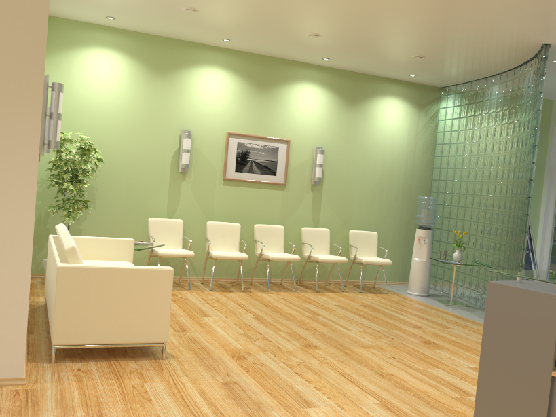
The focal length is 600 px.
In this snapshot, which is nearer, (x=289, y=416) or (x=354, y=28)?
(x=289, y=416)

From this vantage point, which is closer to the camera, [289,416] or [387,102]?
[289,416]

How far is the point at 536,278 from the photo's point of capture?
293cm

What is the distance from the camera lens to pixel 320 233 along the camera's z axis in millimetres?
9218

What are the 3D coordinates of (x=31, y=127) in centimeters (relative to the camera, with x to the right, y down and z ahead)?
(-160, -53, 397)

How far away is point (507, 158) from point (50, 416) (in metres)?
6.63

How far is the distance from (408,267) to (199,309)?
448 cm

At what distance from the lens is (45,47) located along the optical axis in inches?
156

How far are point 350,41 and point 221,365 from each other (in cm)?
451

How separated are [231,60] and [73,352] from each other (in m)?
5.12

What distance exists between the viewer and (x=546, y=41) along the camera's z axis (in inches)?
263

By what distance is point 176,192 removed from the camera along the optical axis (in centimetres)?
850

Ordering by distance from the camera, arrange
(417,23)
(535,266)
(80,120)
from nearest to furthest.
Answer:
(417,23), (80,120), (535,266)

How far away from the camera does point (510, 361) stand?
301 centimetres

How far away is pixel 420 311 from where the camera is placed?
7839mm

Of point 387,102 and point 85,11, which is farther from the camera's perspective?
point 387,102

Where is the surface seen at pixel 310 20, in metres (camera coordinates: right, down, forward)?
(0.37, -2.11, 6.77)

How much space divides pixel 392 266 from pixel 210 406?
6470 millimetres

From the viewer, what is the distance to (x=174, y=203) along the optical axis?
8502 mm

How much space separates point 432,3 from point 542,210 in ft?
21.6

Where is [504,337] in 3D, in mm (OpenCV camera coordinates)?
(1162, 659, 3044)

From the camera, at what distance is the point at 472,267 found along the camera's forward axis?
884cm

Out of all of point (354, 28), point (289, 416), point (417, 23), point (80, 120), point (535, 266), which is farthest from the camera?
point (535, 266)
